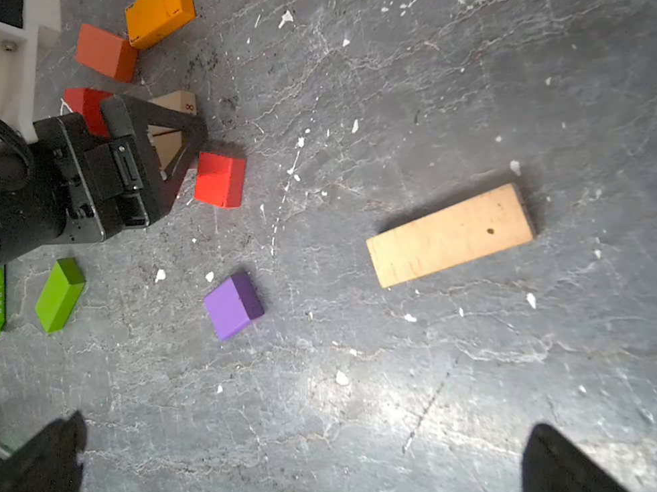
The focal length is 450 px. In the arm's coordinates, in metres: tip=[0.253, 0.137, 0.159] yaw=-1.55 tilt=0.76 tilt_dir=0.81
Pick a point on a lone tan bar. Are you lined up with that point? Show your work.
Lone tan bar: at (452, 235)
Going straight down, the gripper lands at: (468, 307)
Offset right in the picture: about -0.003 m
Offset up in the picture: about 0.033 m
Picture right, in the arm's axes = (cos(yaw), sin(yaw)) = (cos(-1.55), sin(-1.55)) = (0.021, -1.000)
Picture up, in the arm's axes = (-sin(yaw), cos(yaw)) = (1.000, 0.021)
Move = offset right * picture right + offset up * picture up = -0.003 * (0.021, -1.000) + 0.033 * (1.000, 0.021) = (0.033, 0.004) m
Target = tip + move = (0.253, 0.137) + (0.033, 0.004) = (0.286, 0.141) m
Length of the move = sqrt(0.033^2 + 0.004^2) = 0.033 m
Lined up (within 0.02 m)? 0.033 >= 0.02, so no
